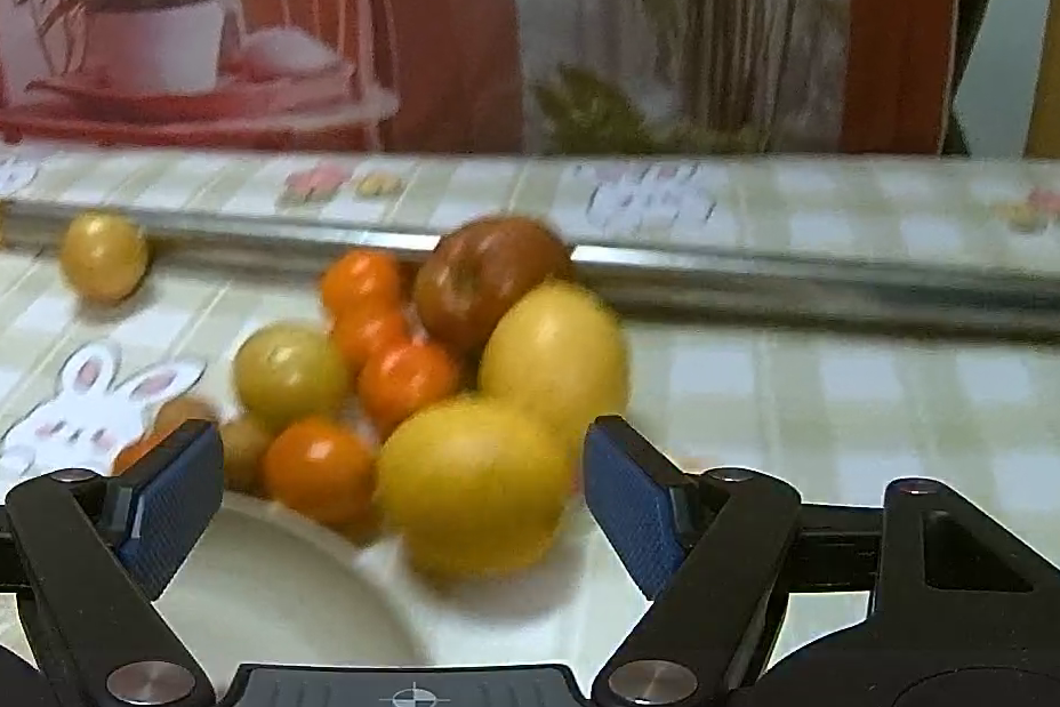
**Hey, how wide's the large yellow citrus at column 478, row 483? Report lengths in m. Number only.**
0.056

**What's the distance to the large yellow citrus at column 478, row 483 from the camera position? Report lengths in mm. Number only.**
248

